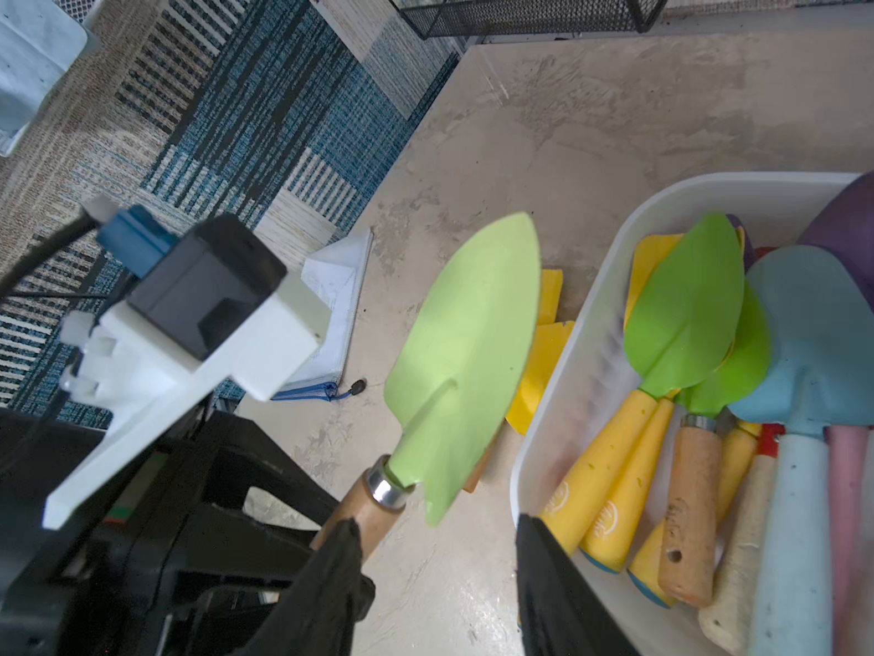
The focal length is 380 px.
Follow the gripper's pointing line: does it get within 1.7 inches of the box located at 571,368? Yes or no?
No.
